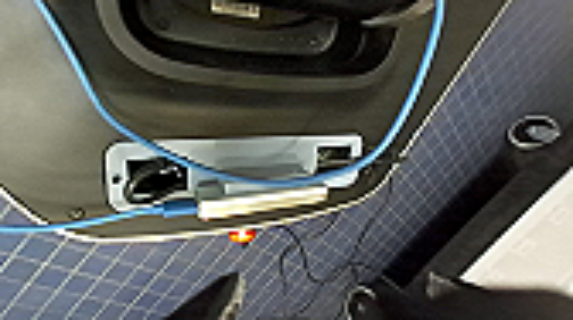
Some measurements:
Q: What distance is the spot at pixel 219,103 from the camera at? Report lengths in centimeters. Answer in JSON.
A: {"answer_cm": 22.1}
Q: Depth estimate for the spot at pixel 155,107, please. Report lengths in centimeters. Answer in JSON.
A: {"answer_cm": 20.3}
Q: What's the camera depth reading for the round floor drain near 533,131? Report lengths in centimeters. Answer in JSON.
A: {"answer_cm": 97.5}
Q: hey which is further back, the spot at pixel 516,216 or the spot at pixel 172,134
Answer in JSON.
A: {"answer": "spot at pixel 516,216"}
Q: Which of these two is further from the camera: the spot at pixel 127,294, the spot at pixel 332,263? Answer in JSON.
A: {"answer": "spot at pixel 332,263"}
